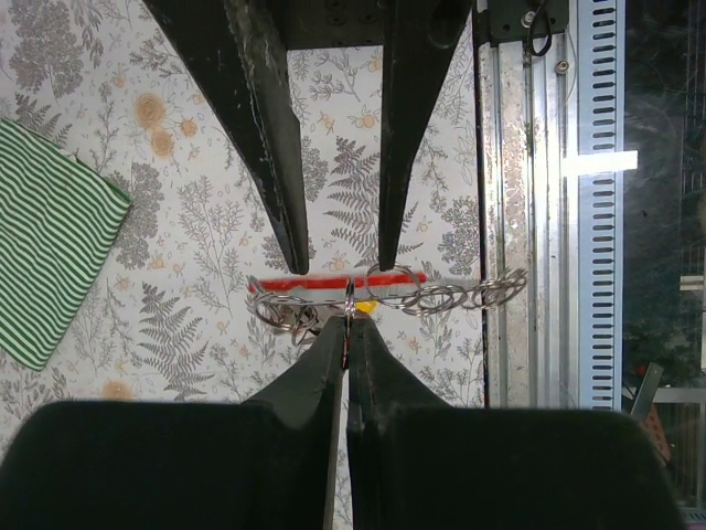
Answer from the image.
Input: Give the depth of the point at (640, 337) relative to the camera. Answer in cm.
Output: 42.3 centimeters
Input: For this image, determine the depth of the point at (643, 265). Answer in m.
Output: 0.413 meters
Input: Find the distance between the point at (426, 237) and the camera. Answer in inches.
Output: 17.9 inches
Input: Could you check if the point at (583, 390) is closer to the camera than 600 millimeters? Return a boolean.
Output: True
